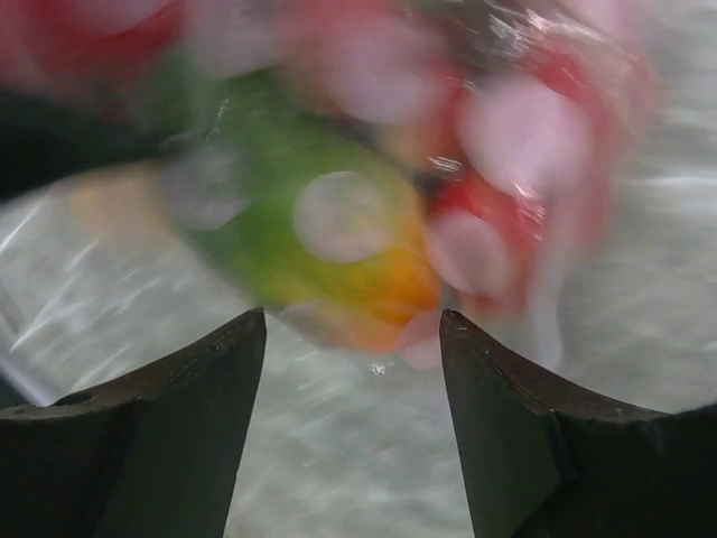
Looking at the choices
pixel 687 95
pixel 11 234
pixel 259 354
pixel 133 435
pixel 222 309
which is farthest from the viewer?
pixel 11 234

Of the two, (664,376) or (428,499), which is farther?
(428,499)

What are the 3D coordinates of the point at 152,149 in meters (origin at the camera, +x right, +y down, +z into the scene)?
(-0.050, -0.027, 0.102)

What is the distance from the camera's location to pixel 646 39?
0.595 ft

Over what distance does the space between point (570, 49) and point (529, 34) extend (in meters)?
0.019

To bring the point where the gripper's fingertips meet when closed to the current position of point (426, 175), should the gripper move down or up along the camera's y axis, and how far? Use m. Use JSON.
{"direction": "up", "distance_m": 0.056}

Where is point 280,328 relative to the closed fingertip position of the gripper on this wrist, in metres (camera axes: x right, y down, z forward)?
(-0.041, 0.015, 0.089)

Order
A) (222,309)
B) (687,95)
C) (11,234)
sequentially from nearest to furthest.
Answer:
(687,95), (222,309), (11,234)

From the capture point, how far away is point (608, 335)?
0.195 meters

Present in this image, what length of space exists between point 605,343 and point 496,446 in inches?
5.37

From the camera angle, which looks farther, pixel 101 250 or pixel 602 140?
pixel 101 250

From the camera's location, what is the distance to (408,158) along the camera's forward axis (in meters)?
0.180

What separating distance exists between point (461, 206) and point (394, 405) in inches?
4.25

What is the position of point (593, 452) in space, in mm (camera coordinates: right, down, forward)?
(26, 21, 50)

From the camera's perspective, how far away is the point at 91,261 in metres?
0.269

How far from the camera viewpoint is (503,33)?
7.42 inches

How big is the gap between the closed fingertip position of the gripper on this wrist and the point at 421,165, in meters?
0.073

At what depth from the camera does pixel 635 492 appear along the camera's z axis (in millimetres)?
47

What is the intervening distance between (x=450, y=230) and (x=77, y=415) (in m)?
0.145

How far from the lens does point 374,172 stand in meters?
0.178

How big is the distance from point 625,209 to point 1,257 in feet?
1.210

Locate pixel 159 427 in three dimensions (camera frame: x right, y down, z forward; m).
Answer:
(-0.037, 0.028, 0.077)

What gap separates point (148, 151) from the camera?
10.1cm

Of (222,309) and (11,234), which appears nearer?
(222,309)

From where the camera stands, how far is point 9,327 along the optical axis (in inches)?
11.51

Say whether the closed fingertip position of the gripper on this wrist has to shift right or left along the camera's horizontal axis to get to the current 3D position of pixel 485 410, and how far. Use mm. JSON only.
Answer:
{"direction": "right", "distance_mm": 31}

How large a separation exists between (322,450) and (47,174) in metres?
0.194
